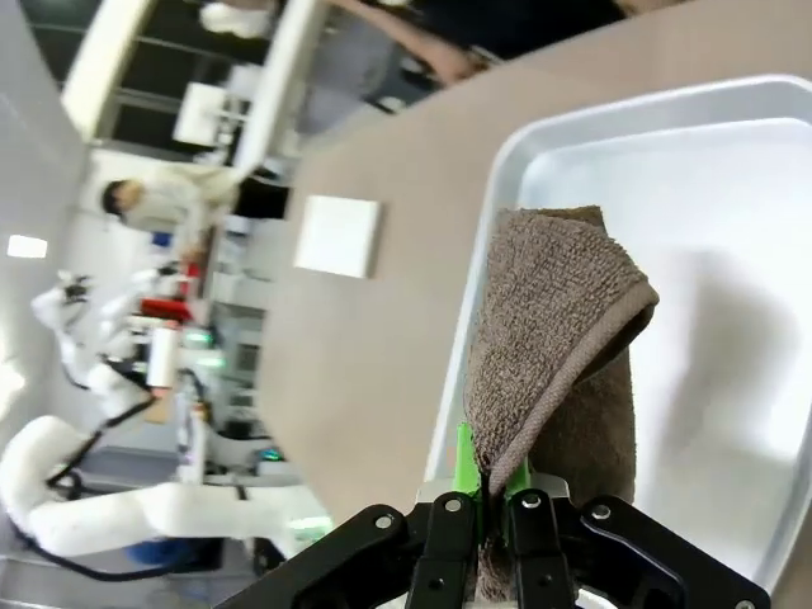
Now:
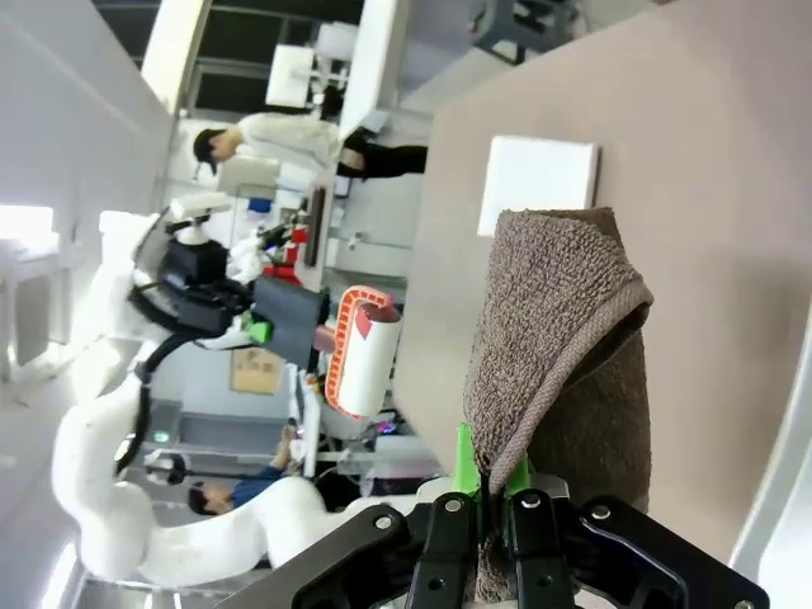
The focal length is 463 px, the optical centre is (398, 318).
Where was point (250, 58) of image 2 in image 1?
[167, 93]
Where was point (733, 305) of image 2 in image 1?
[439, 306]
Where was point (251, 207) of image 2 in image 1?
[153, 240]
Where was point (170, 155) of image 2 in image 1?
[82, 183]
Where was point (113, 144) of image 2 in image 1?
[30, 168]
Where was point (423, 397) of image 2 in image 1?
[273, 402]
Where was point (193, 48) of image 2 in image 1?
[113, 78]
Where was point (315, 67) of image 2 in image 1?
[225, 107]
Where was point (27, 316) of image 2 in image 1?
out of view
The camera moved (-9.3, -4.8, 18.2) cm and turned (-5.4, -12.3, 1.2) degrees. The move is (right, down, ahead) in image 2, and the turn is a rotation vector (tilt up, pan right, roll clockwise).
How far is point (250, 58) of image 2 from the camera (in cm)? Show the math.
Same point in image 1: (167, 93)
Lens distortion: too large to triangulate
Depth ≈ 508.6 cm
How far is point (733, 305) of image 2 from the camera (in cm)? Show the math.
Same point in image 1: (439, 306)
Lens distortion: too large to triangulate
Depth ≈ 26.2 cm
